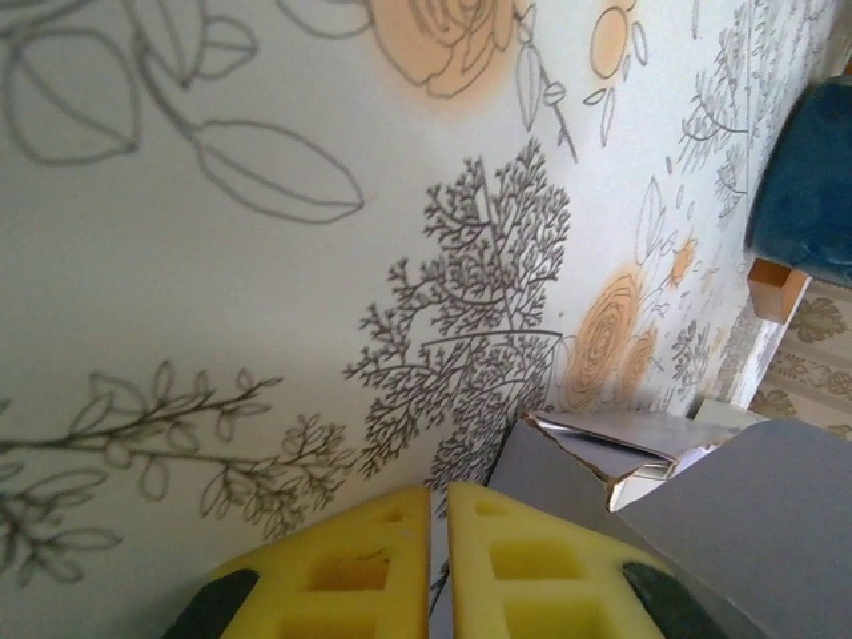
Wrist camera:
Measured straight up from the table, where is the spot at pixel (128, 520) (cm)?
0.0

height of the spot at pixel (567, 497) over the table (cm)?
1.9

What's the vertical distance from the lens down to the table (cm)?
4.6

